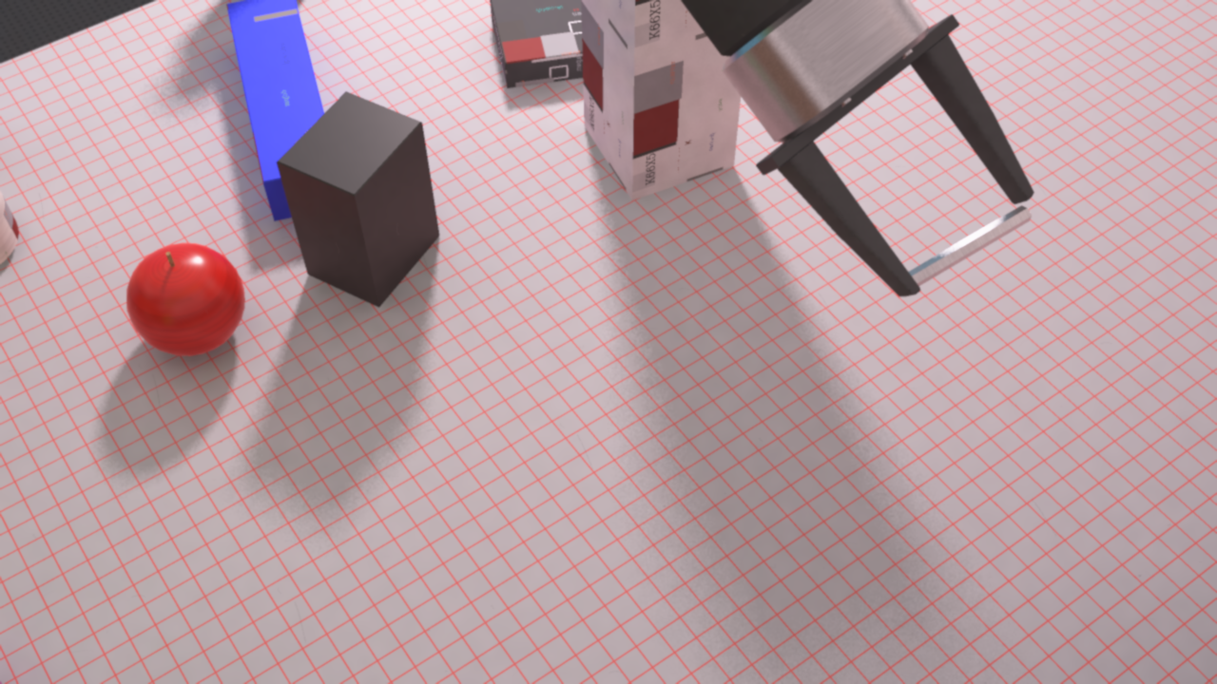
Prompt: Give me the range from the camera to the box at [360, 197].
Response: About 75.3 centimeters

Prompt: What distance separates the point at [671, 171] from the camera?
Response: About 87.1 centimeters

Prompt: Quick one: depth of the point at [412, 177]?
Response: About 79.6 centimeters

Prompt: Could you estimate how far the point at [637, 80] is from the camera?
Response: About 79.6 centimeters

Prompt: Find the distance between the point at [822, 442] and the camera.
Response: About 76.6 centimeters

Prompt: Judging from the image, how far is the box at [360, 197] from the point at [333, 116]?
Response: About 6.2 centimeters

